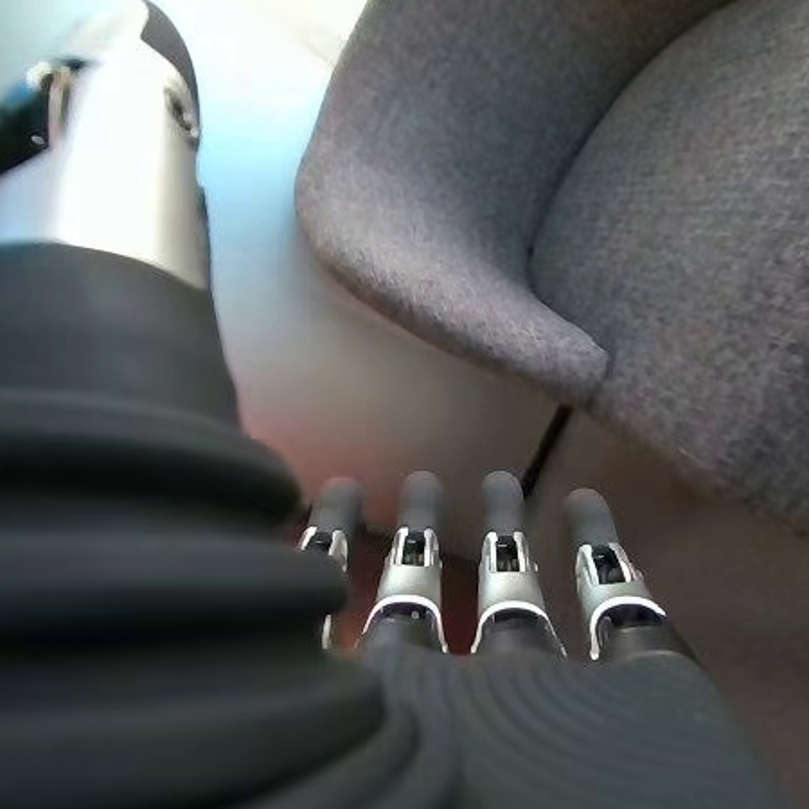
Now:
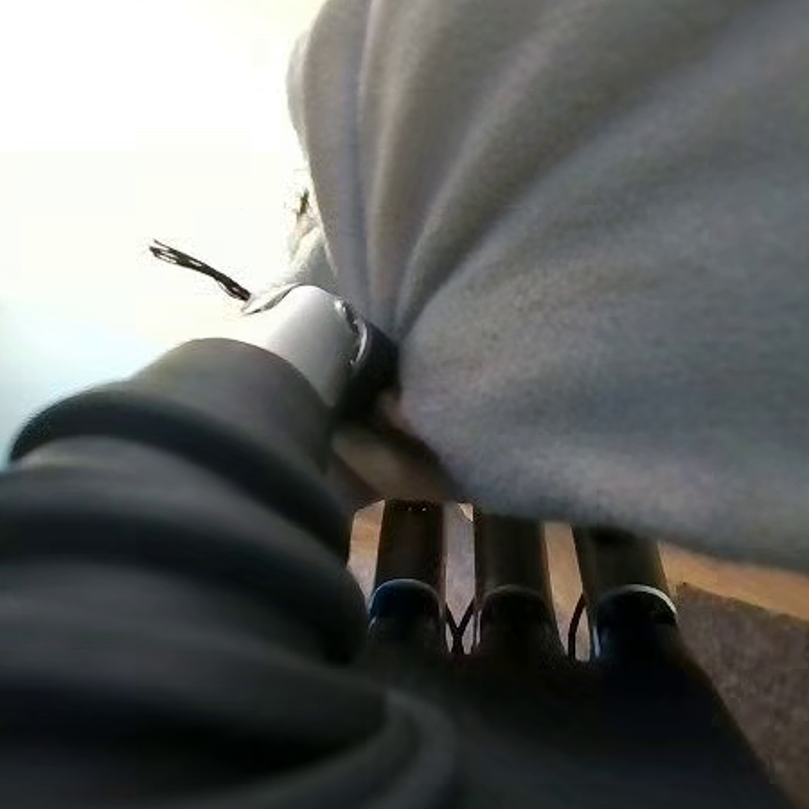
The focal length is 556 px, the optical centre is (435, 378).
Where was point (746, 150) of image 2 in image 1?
out of view
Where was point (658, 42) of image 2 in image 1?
out of view
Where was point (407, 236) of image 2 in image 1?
out of view
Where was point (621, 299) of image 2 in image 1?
out of view
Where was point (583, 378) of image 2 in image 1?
out of view
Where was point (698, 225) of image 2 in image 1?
out of view
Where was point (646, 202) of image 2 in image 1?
out of view
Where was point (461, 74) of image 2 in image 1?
out of view
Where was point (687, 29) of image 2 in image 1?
out of view
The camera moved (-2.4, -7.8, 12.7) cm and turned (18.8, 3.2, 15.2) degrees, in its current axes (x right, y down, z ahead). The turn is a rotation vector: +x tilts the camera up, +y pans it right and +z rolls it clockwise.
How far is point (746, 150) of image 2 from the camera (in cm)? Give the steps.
Same point in image 1: out of view, so can't triangulate
Depth ≈ 7.4 cm
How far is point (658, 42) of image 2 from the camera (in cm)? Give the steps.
Same point in image 1: out of view, so can't triangulate
Depth ≈ 7.5 cm
